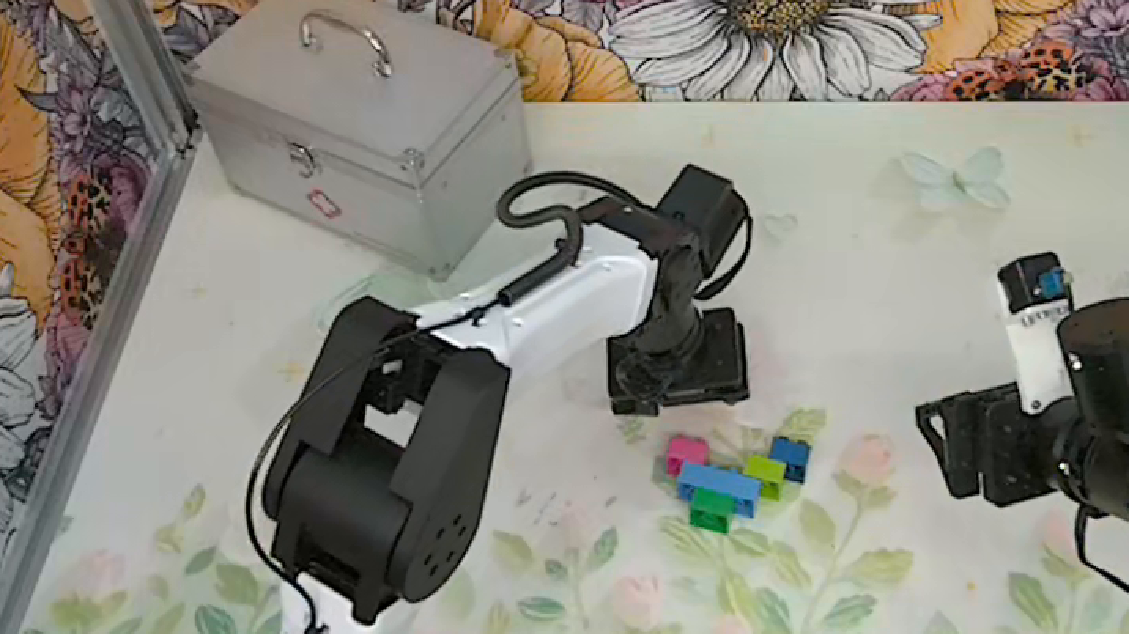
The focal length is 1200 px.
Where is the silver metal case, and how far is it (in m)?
(381, 123), 1.024 m
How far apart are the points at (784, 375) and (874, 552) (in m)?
0.18
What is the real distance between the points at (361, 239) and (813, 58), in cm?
48.6
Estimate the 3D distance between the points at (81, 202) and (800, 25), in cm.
69.9
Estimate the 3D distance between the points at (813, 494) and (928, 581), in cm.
11.2
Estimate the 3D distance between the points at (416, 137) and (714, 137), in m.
0.33
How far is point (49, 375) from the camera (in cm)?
104.5
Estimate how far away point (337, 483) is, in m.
0.58
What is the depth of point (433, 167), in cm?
101.7
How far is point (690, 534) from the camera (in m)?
0.95
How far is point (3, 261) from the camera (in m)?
0.98
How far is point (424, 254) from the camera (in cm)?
108.2
